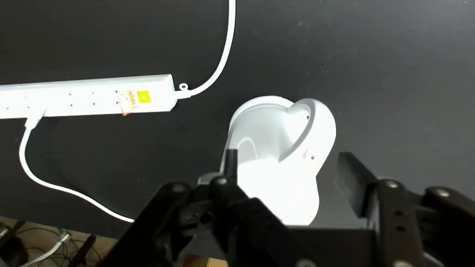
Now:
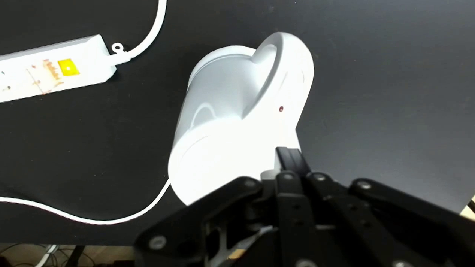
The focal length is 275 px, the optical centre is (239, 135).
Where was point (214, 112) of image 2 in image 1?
[256, 153]
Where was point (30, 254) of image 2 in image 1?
[44, 240]
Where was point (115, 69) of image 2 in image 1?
[176, 101]
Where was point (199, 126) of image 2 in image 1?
[245, 162]
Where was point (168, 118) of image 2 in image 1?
[209, 143]
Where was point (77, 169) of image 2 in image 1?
[125, 173]
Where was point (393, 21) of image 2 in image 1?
[405, 94]
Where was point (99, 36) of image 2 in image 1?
[170, 75]
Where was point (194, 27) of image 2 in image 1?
[244, 78]
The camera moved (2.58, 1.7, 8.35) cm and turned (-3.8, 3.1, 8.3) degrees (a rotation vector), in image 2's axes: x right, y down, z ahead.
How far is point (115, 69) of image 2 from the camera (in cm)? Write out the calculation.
Same point in image 1: (176, 101)
Lens distortion: small
Without the rotation = (176, 101) rotated by (3.8, -3.1, -8.3) degrees = (154, 93)
Disparity in x = 154 - 115 = 39 px
Pixels from centre = 154 - 239 = -85 px
Depth = (focal length * move right - pixels from centre * move ahead) / disparity = (275 * 2.58 - (-85) * 8.35) / 39 = (709.5 - (-709.75)) / 39 = 1419.25 / 39 = 36.4 cm
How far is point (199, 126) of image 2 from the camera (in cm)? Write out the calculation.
Same point in image 1: (245, 162)
Lens distortion: small
Without the rotation = (245, 162) rotated by (3.8, -3.1, -8.3) degrees = (233, 144)
Disparity in x = 233 - 199 = 34 px
Pixels from centre = 233 - 239 = -6 px
Depth = (focal length * move right - pixels from centre * move ahead) / disparity = (275 * 2.58 - (-6) * 8.35) / 34 = (709.5 - (-50.1)) / 34 = 759.6 / 34 = 22.3 cm
